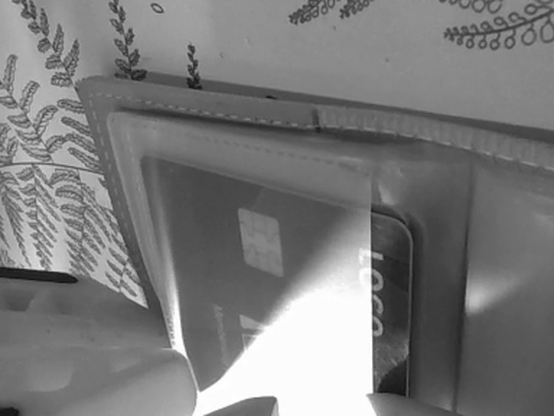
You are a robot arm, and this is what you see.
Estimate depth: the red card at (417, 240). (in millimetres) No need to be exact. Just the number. 84
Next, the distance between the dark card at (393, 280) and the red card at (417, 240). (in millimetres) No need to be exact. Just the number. 9
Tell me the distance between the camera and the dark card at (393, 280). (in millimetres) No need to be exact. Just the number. 89
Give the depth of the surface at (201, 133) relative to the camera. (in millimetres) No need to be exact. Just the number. 105
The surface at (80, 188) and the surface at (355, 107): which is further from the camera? surface at (80, 188)
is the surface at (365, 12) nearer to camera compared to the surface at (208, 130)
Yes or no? yes
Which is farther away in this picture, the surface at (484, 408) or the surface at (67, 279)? surface at (67, 279)
